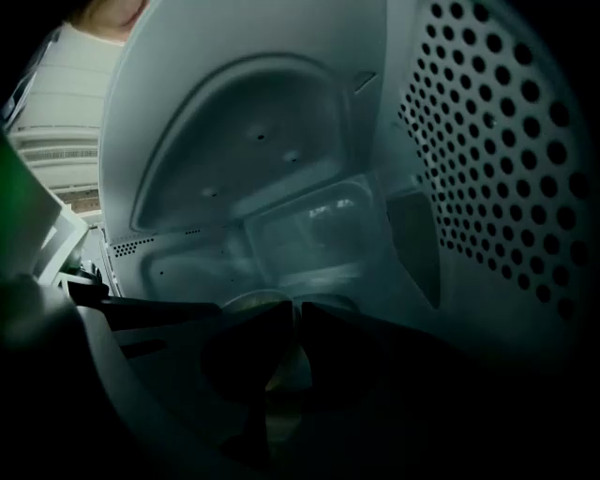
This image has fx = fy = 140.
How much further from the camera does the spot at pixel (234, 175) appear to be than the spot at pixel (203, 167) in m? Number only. 0.036
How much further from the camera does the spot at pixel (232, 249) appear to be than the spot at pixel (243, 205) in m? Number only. 0.056
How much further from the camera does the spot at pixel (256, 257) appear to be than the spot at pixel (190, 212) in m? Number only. 0.152
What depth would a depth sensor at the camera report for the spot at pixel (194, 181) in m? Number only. 0.133
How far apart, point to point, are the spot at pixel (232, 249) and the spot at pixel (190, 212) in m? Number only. 0.138
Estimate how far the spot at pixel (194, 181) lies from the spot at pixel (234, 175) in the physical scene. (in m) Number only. 0.048
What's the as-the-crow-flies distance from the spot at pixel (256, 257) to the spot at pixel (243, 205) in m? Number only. 0.137
